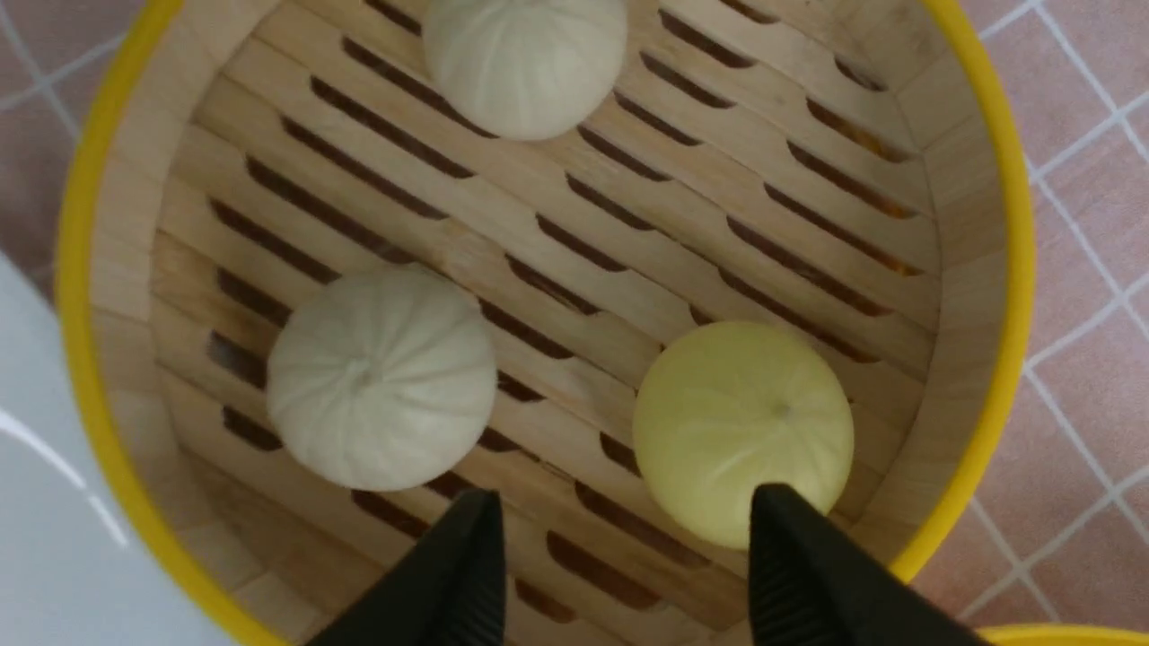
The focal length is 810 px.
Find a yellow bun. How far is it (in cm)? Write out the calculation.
Position in the image: (743, 423)
Endpoints: (642, 474), (839, 385)
Span in pixels = sqrt((839 - 642)^2 + (474 - 385)^2) = 216 px
True span ≈ 5.2 cm
Depth = focal length * true span / span in pixels = 810 * 5.2 / 216 = 19.5 cm
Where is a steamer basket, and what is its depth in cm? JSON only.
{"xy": [784, 189], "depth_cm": 23.7}
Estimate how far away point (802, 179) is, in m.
0.237
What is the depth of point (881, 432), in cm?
21.8
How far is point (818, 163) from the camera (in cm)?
24.0
